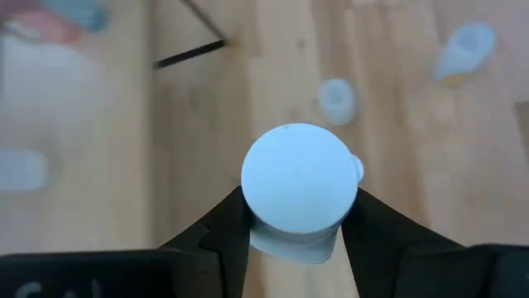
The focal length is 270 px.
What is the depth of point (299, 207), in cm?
8.1
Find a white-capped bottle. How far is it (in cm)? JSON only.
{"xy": [299, 186], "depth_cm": 8.4}
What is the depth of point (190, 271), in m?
0.049
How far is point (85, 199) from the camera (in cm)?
20.7
